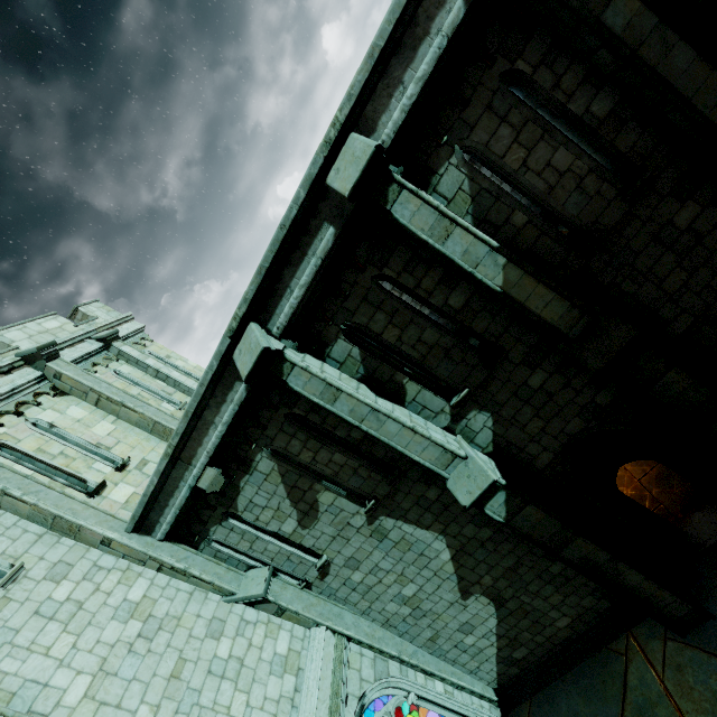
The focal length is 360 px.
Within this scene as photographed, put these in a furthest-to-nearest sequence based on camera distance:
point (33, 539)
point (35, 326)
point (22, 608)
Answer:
point (35, 326)
point (33, 539)
point (22, 608)

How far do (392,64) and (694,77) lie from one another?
3.75 m

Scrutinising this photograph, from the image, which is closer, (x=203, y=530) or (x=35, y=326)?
(x=203, y=530)

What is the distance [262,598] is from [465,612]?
4745 mm

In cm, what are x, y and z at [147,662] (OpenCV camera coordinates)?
(-385, 554, 654)

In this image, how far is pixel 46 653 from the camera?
237 inches

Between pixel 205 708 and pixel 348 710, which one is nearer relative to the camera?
pixel 205 708

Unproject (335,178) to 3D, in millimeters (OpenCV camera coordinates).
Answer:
(-320, -2504, 4992)

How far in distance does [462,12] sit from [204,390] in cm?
664

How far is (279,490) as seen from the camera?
7652 millimetres

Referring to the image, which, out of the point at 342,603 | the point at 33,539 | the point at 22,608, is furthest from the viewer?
the point at 342,603

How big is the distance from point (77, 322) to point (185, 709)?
1297 centimetres

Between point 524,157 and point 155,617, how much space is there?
34.6 feet

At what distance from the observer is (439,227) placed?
17.0 feet

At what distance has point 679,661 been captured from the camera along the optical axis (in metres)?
6.86

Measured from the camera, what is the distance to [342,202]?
210 inches

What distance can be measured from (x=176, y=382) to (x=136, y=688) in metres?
8.81

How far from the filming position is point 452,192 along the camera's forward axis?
214 inches

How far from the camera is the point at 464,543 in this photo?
25.7 ft

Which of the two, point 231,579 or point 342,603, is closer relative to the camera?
point 231,579

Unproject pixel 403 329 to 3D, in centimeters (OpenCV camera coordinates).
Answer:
(79, -50, 626)

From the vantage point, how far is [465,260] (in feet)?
17.5

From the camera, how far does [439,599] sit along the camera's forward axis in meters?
8.44
